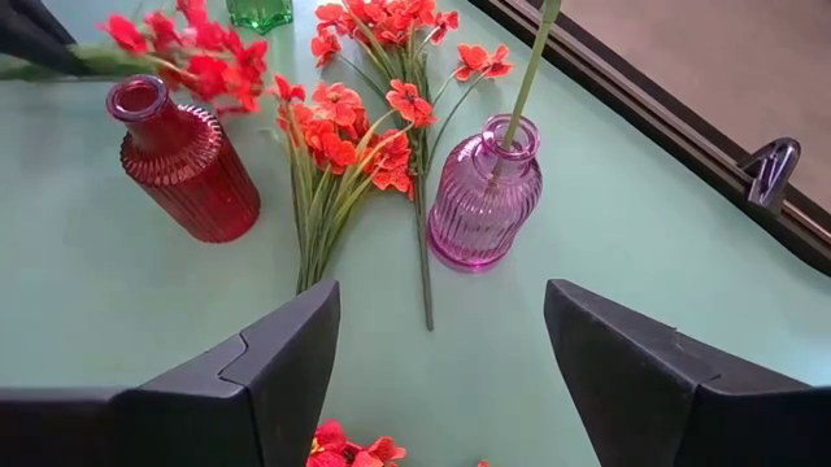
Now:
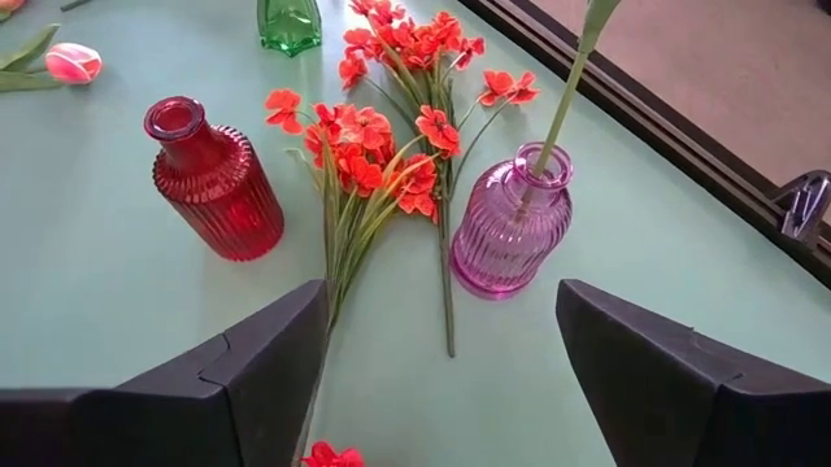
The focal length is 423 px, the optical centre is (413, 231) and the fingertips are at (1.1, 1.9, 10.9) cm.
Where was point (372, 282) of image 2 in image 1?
[350, 259]
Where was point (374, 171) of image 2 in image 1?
[347, 148]
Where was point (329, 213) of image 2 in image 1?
[300, 191]
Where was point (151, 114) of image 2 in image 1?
[113, 94]
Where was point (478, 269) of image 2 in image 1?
[453, 243]
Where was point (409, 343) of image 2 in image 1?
[388, 318]
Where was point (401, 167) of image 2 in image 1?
[374, 143]
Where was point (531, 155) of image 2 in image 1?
[499, 127]
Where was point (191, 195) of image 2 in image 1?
[160, 176]
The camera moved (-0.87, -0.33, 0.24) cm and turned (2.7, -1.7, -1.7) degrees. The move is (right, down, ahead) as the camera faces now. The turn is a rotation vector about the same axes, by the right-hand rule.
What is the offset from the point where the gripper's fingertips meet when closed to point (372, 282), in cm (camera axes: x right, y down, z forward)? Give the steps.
Match in image 1: (350, 259)
Lens distortion: small
Corrected for the turn = (350, 259) rotated by (-2.7, 1.7, 1.7) degrees = (361, 277)
Disparity in x = 361 − 372 = -11 px
Pixels from centre = 361 − 413 = -52 px
Depth = (focal length × move right − pixels from centre × move ahead) / disparity = (423 × (-0.87) − (-52) × 0.24) / (-11) = (-368.01 − (-12.48)) / (-11) = -355.53 / (-11) = 32.3 cm
Right of the camera = (x − centre x) × depth / focal length = (372 − 413) × 32.3 / 423 = -3.1 cm
Down from the camera = (y − centre y) × depth / focal length = (282 − 231) × 32.3 / 423 = 3.9 cm
Offset = (right, down, depth) − fingertips = (-3.1, 3.9, 32.3) − (1.1, 1.9, 10.9) = (-4.2, 2.0, 21.4) cm
Between the fingers? no
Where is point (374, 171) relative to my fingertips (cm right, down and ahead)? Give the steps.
Match in image 1: (347, 148)
Lens distortion: small
Corrected for the turn = (347, 148) rotated by (-2.7, 1.7, 1.7) degrees = (362, 167)
Disparity in x = 362 − 374 = -12 px
Pixels from centre = 362 − 413 = -51 px
Depth = (focal length × move right − pixels from centre × move ahead) / disparity = (423 × (-0.87) − (-51) × 0.24) / (-12) = (-368.01 − (-12.24)) / (-12) = -355.77 / (-12) = 29.6 cm
Right of the camera = (x − centre x) × depth / focal length = (374 − 413) × 29.6 / 423 = -2.7 cm
Down from the camera = (y − centre y) × depth / focal length = (171 − 231) × 29.6 / 423 = -4.2 cm
Offset = (right, down, depth) − fingertips = (-2.7, -4.2, 29.6) − (1.1, 1.9, 10.9) = (-3.8, -6.1, 18.7) cm
Between the fingers? no
